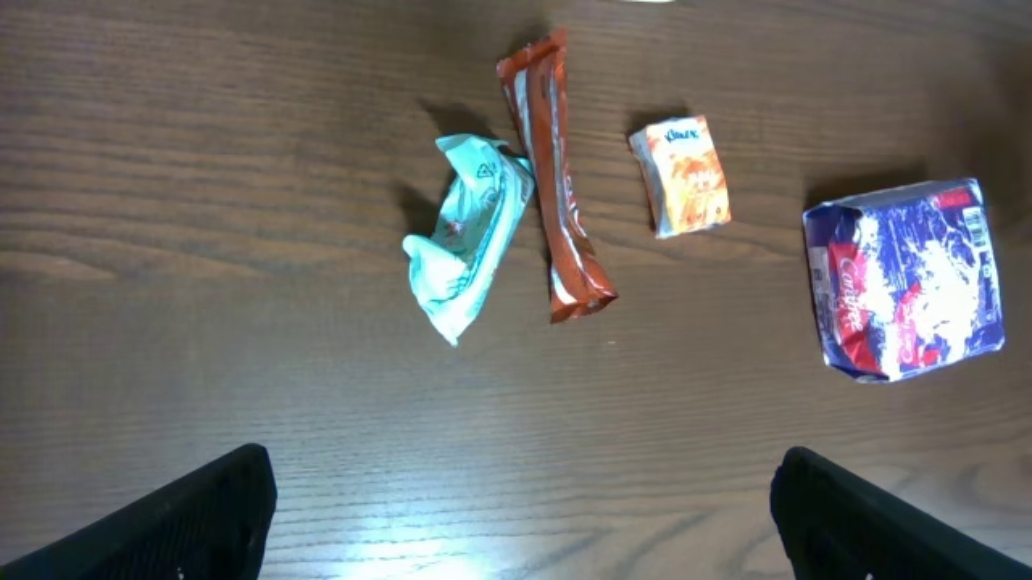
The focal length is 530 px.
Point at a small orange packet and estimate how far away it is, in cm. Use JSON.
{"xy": [671, 145], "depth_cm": 33.6}
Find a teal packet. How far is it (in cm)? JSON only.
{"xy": [457, 256], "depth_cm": 28.1}
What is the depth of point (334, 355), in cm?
31.1
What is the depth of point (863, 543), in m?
0.07
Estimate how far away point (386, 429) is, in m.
0.32
